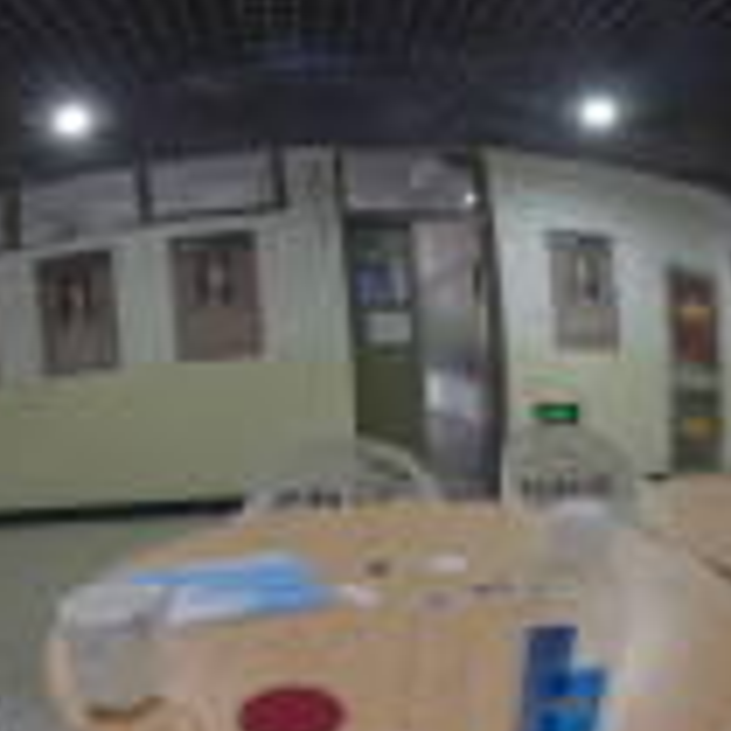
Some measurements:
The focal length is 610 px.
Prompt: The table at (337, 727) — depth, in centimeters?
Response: Approx. 42.7 centimeters.

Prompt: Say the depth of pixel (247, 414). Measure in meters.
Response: Approx. 4.024 meters.

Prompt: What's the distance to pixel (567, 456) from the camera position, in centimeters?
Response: Approx. 198.0 centimeters.

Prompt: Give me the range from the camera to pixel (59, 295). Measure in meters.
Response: Approx. 3.813 meters.

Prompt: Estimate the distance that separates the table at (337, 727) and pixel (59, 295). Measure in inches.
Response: Approx. 158.9 inches.

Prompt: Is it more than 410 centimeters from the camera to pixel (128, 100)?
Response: Nope.

